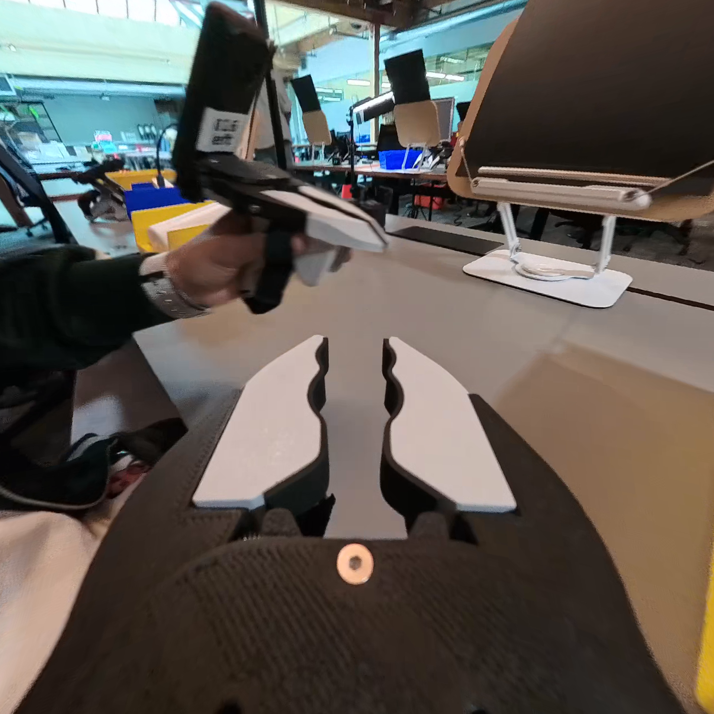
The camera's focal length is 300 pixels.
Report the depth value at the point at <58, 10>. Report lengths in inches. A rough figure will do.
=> 164 in
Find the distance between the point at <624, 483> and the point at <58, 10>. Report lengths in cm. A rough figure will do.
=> 765 cm
